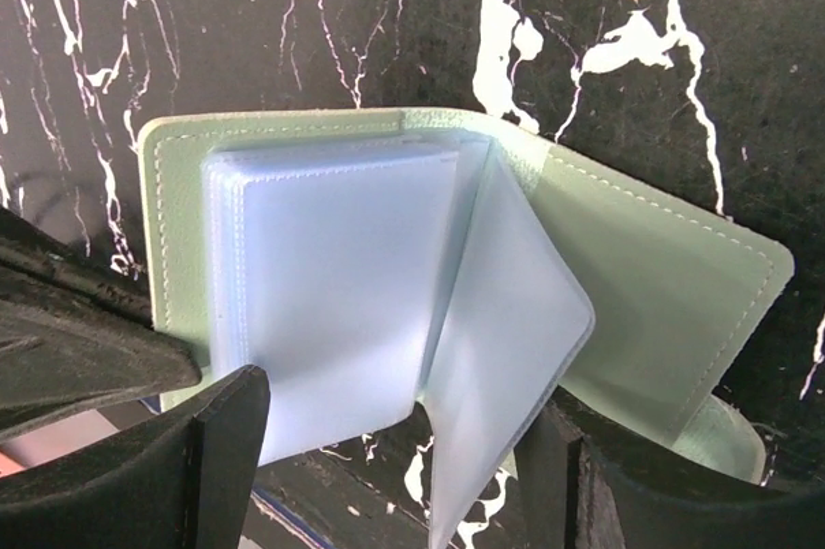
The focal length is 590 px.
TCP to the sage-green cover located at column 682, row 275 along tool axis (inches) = 0.3
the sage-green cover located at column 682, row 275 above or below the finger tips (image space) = above
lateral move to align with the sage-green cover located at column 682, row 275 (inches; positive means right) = +2.7
